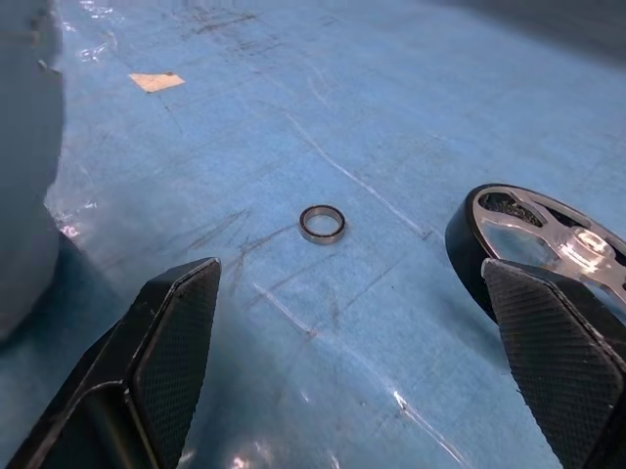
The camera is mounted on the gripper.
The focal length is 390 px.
By my estimate, the point at [306, 42] is 11.6 in from the camera.
Measured point to point, the point at [177, 124] and the point at [340, 291] are 5.1 in apart.
The depth of the point at [589, 326] is 2.6 in.
Of the point at [340, 291] and the point at [177, 124], the shallower in depth is the point at [340, 291].
When the point at [402, 162] and the point at [510, 210] are compared by camera distance, the farther is the point at [402, 162].
In camera coordinates, the point at [188, 89] has a depth of 9.1 in.
